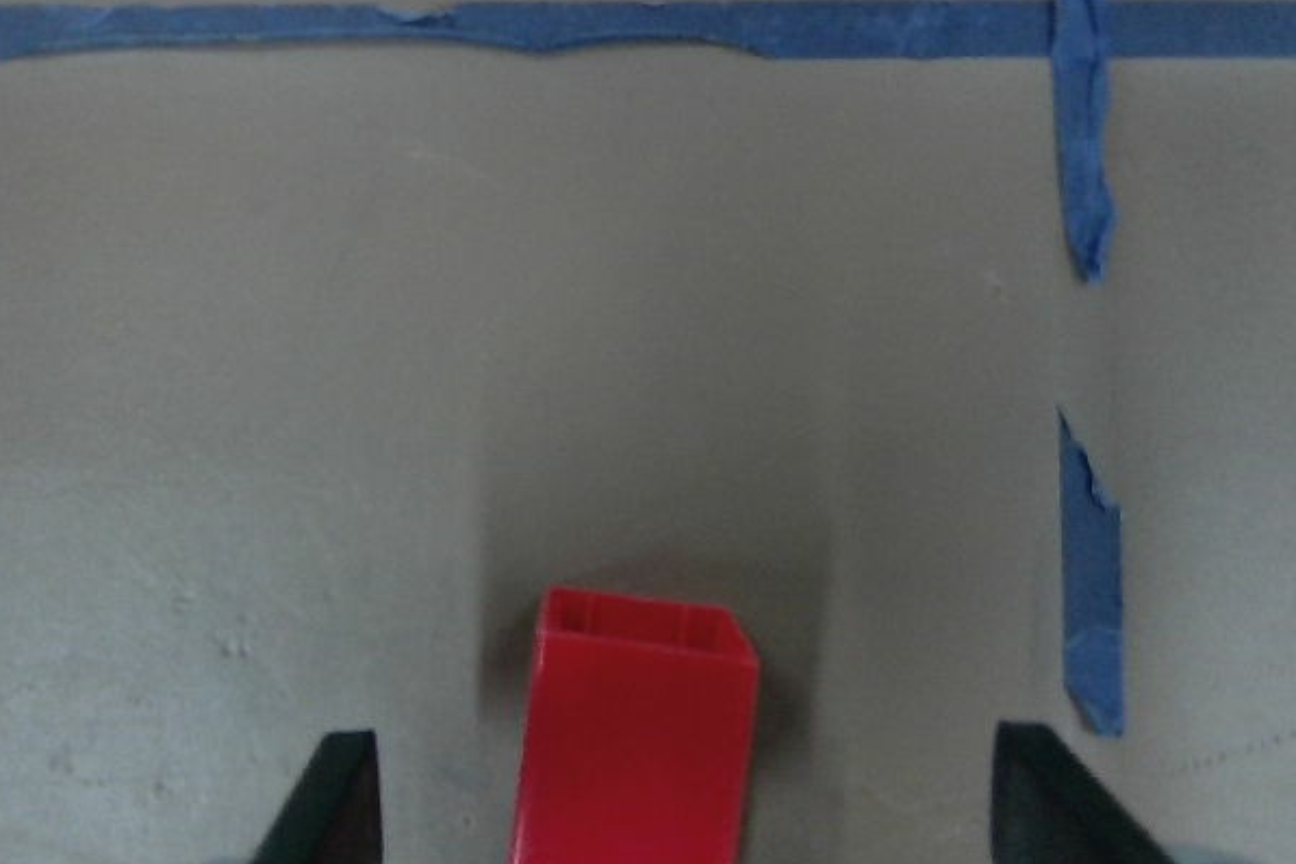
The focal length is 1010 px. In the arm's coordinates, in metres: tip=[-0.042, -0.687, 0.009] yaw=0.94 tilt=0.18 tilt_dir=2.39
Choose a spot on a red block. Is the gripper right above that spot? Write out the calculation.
Red block: at (637, 769)
Spot straight below the gripper: (680, 749)
Error right in the image ≈ -0.007 m
Error up in the image ≈ 0.003 m
Image right, in the arm's axes = (cos(yaw), sin(yaw)) = (cos(0.94), sin(0.94)) = (0.590, 0.808)
Image up, in the arm's axes = (-sin(yaw), cos(yaw)) = (-0.808, 0.590)
Move = error right · image right + error up · image up = -0.007 · (0.590, 0.808) + 0.003 · (-0.808, 0.590) = (-0.007, -0.004) m
Target = tip + move = (-0.042, -0.687) + (-0.007, -0.004) = (-0.049, -0.691) m
Length of the move = √((-0.007)² + (-0.004)²) = 0.008 m
Lined up (within 0.02 m)? 0.008 < 0.02, so yes
